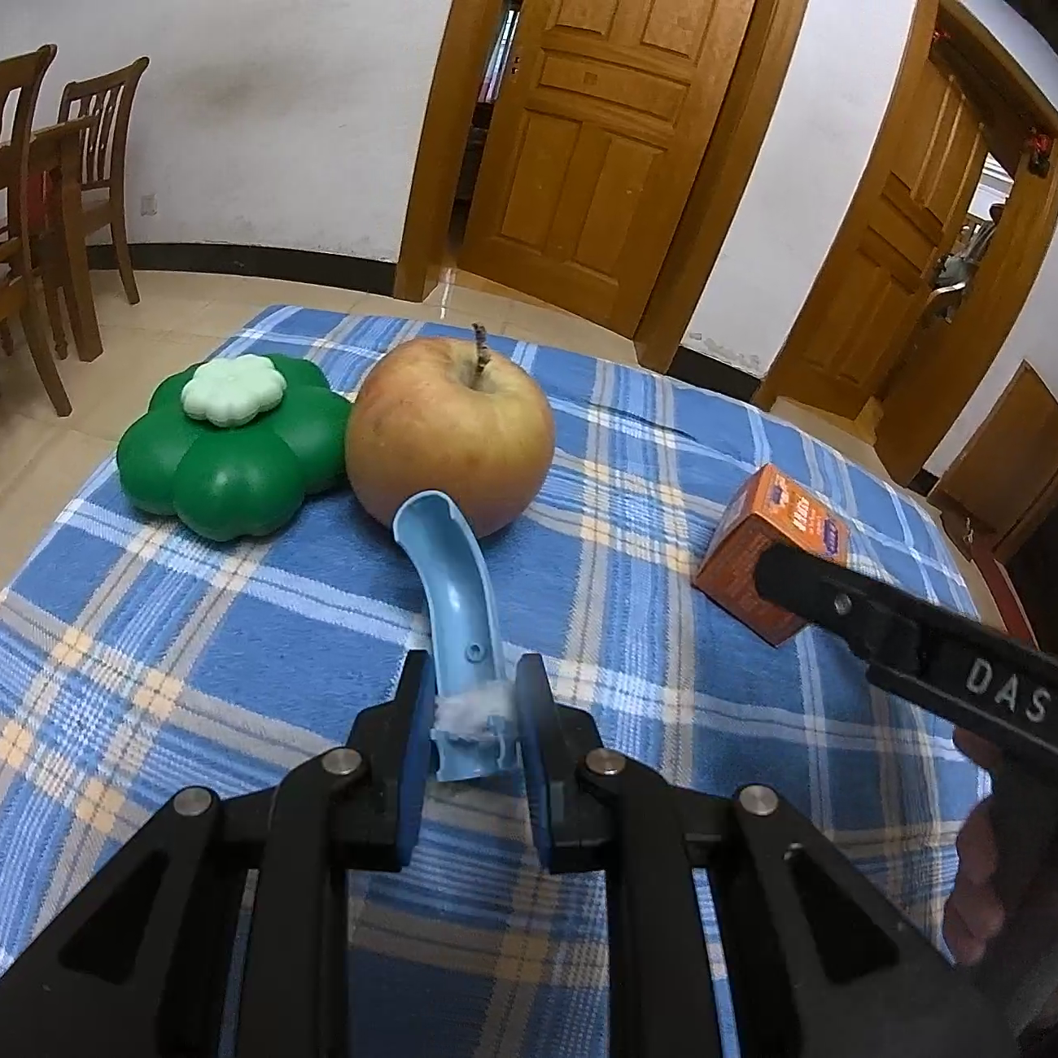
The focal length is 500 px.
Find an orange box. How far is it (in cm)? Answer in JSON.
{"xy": [773, 509], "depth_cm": 16.1}
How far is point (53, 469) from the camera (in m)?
0.817
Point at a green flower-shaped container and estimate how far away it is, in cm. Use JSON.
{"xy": [244, 479], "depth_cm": 14.7}
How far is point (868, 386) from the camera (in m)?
1.814
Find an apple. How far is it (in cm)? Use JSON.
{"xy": [452, 417], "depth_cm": 13.8}
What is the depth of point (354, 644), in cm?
14.3
